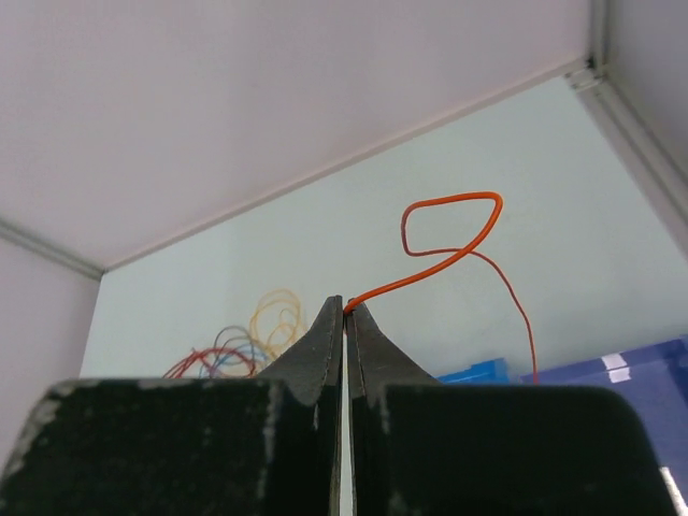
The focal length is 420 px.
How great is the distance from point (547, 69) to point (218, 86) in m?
0.566

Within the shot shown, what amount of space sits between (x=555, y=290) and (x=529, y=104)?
1.126ft

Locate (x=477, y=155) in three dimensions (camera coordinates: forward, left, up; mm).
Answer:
(709, -218, 179)

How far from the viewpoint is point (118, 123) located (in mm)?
719

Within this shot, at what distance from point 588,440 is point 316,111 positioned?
2.535 ft

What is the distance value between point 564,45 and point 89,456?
857mm

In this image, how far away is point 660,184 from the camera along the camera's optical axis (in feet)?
1.871

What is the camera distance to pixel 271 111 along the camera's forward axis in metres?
0.737

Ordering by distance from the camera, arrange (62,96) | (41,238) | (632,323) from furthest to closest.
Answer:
(41,238) → (62,96) → (632,323)

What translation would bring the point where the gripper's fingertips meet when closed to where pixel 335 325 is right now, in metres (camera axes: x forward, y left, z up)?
(-0.034, 0.002, -0.001)

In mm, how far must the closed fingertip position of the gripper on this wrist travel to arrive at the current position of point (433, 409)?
117

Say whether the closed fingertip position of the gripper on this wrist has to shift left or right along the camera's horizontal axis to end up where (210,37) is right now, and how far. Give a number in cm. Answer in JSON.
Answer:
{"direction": "left", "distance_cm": 20.4}

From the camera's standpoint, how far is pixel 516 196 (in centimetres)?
64.3

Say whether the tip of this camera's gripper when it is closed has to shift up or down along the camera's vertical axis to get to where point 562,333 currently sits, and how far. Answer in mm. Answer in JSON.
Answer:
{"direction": "down", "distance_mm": 75}

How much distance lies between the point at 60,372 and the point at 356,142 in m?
0.811

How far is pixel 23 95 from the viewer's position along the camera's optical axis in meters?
0.657

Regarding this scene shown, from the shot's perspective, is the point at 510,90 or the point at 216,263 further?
the point at 216,263

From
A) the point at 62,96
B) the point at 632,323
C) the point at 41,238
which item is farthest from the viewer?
the point at 41,238

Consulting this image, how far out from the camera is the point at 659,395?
0.452m

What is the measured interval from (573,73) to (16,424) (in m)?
1.219

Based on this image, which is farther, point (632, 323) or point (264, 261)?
point (264, 261)

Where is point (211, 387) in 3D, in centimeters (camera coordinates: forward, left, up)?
(3.4, 1.1, -1.0)

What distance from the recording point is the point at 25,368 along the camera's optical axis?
0.853 metres

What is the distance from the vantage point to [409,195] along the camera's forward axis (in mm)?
734

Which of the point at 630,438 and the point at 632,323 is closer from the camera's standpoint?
the point at 630,438

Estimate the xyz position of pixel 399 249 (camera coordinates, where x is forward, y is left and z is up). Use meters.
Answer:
(0.689, -0.083, 0.018)

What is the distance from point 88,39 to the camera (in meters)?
0.599
